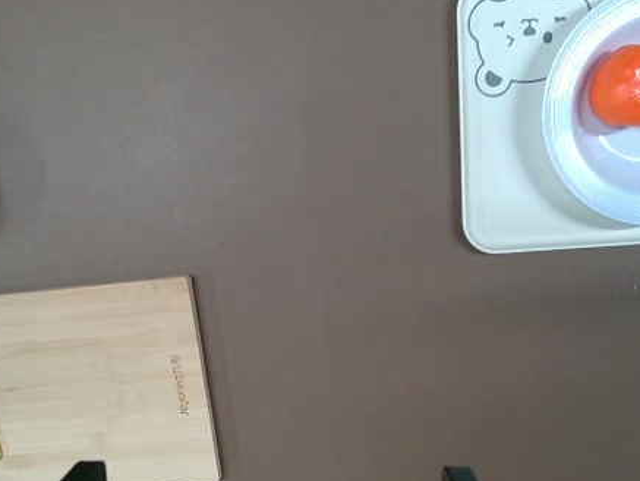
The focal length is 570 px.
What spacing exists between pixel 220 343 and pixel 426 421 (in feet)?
0.794

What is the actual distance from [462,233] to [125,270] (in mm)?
359

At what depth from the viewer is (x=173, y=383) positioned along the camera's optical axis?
0.605m

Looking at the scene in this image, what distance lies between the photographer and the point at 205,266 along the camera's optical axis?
603mm

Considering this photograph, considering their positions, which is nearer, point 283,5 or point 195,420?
point 283,5

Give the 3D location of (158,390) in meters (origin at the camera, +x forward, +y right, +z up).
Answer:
(0.607, -0.176, -0.164)

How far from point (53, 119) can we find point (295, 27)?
26.6 cm

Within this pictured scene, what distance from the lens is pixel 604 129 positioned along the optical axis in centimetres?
56.9

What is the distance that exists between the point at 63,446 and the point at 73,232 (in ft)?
0.799

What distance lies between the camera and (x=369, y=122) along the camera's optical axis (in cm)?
58.1

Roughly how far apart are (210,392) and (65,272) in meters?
0.205

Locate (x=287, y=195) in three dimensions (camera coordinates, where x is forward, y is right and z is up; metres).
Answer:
(0.592, -0.034, 0.045)

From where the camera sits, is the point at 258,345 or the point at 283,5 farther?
the point at 258,345

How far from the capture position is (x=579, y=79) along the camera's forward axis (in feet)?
1.843

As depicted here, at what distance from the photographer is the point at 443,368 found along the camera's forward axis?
1.984ft

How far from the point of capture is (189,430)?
0.611 metres

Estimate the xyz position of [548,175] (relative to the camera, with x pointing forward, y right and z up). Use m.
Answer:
(0.577, 0.229, 0.065)

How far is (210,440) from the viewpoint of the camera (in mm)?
612

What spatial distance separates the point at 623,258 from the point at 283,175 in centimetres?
35.8

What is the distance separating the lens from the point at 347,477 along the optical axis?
0.623 meters
